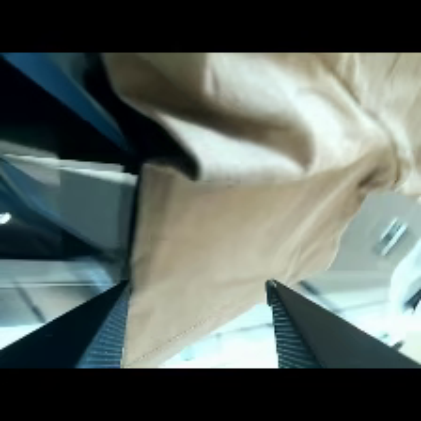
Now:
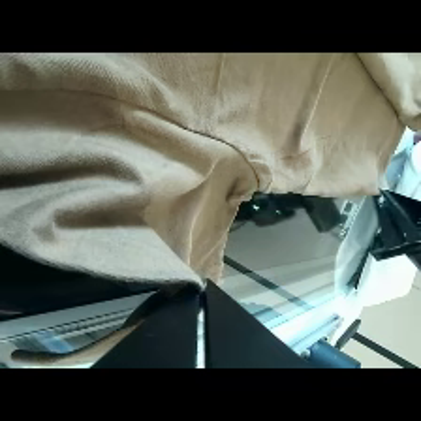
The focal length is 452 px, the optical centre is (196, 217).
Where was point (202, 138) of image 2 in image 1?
[368, 118]
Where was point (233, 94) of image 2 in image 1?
[402, 81]
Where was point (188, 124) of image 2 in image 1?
[362, 101]
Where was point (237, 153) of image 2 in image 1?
[390, 142]
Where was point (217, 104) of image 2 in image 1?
[387, 87]
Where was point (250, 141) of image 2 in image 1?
[400, 134]
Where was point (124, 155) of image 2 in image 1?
[309, 120]
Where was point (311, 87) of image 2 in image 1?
out of view
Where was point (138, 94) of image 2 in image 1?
[337, 59]
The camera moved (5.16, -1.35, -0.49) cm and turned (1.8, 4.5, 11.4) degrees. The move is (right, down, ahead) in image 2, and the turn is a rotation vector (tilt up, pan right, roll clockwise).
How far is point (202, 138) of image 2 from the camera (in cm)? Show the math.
In image 1: (368, 118)
Lens distortion: small
Corrected for the turn = (368, 118) rotated by (-1.8, -4.5, -11.4) degrees = (307, 107)
Shift in x = 307 - 202 = 105 px
Pixels from centre = 307 - 196 = 111 px
Depth = (focal length · move right - pixels from centre · move ahead) / shift = (452 · 5.16 - 111 · (-0.49)) / 105 = (2332.32 - (-54.39)) / 105 = 2386.71 / 105 = 22.7 cm
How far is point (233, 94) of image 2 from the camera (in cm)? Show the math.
In image 1: (402, 81)
Lens distortion: small
Corrected for the turn = (402, 81) rotated by (-1.8, -4.5, -11.4) degrees = (331, 67)
Shift in x = 331 - 233 = 98 px
Pixels from centre = 331 - 196 = 135 px
Depth = (focal length · move right - pixels from centre · move ahead) / shift = (452 · 5.16 - 135 · (-0.49)) / 98 = (2332.32 - (-66.15)) / 98 = 2398.47 / 98 = 24.5 cm
